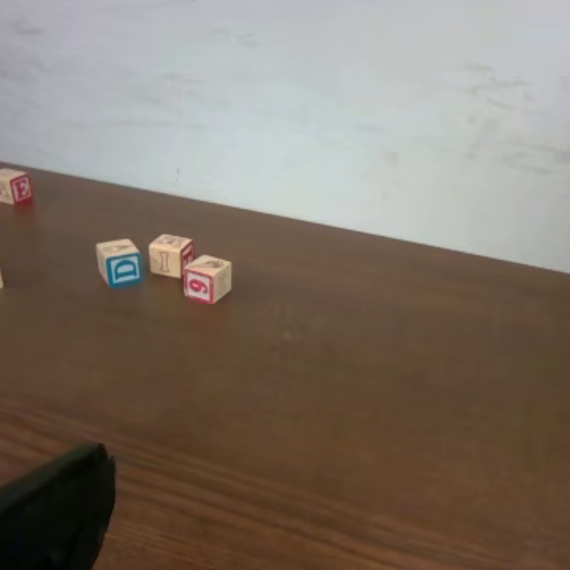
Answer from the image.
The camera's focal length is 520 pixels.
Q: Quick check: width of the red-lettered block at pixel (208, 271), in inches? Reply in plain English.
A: Edge to edge, the red-lettered block at pixel (208, 271) spans 1.7 inches.
